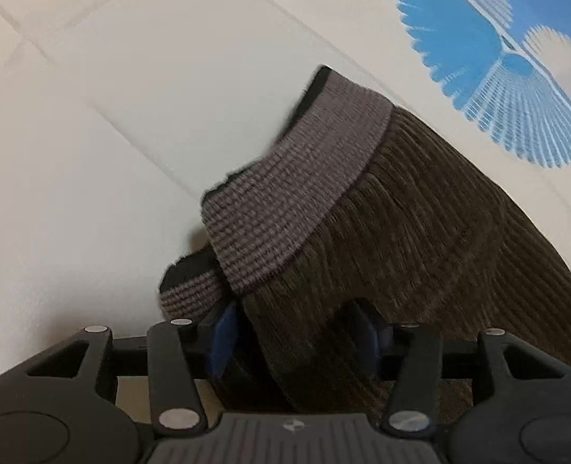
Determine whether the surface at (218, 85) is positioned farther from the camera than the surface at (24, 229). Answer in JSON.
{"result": true}
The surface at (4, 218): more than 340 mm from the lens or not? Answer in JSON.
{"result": false}
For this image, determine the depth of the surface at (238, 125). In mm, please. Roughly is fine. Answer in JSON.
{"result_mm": 227}
